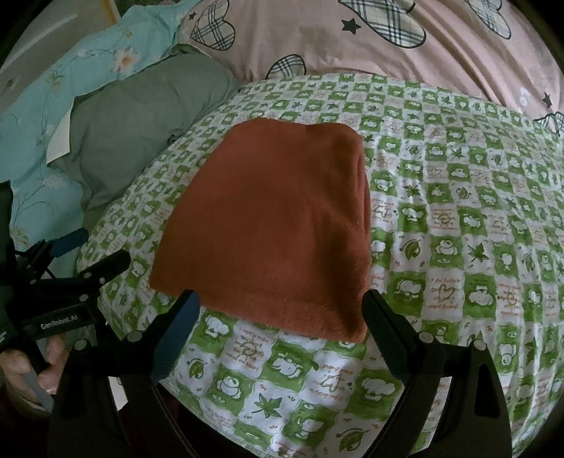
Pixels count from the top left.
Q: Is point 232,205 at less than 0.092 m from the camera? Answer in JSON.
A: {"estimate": false}
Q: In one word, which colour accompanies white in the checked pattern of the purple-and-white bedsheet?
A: Green
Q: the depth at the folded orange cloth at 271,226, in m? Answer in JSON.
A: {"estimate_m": 0.201}
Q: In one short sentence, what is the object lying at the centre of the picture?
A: It is a folded reddish-brown cloth.
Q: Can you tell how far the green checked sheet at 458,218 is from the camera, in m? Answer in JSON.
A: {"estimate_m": 0.186}
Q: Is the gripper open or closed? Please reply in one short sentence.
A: The gripper is open.
